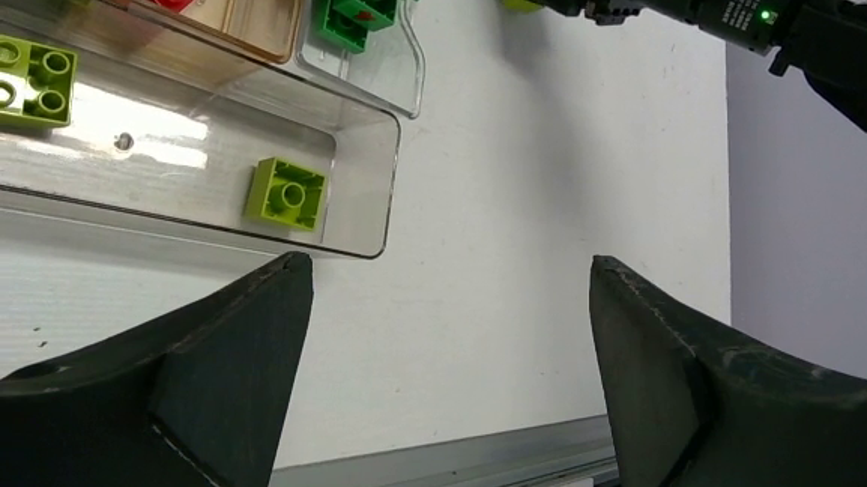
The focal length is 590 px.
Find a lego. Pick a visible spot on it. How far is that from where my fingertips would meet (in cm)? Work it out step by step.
Where the fingertips would meet: pixel (448, 267), depth ≈ 14.9 cm
Lego: pixel (286, 196), depth ≈ 31.7 cm
Ahead = object depth − fingertip depth = 31.7 − 14.9 = 16.8 cm
Right of the fingertips ≈ -9.3 cm
Down from the fingertips ≈ -2.0 cm
Distance = √(ahead² + right² + down²) = √(16.8² + (-9.3)² + (-2.0)²) = 19.3 cm
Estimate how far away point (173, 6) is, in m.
0.27
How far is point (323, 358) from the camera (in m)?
0.34
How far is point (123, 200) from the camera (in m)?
0.27
